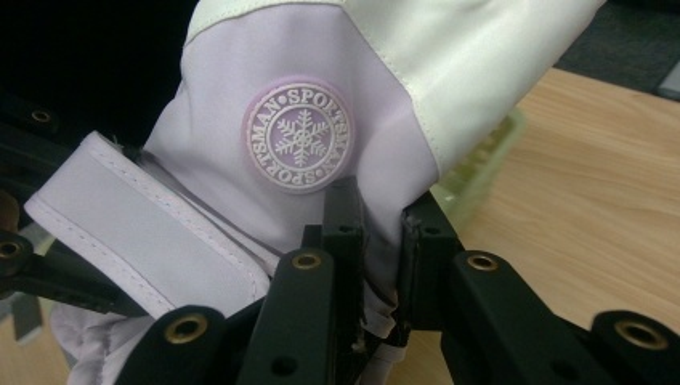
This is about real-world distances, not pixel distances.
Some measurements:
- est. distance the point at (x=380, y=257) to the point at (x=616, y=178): 28.7 cm.
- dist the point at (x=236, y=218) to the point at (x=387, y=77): 5.8 cm.
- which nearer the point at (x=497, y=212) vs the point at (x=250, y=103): The point at (x=250, y=103).
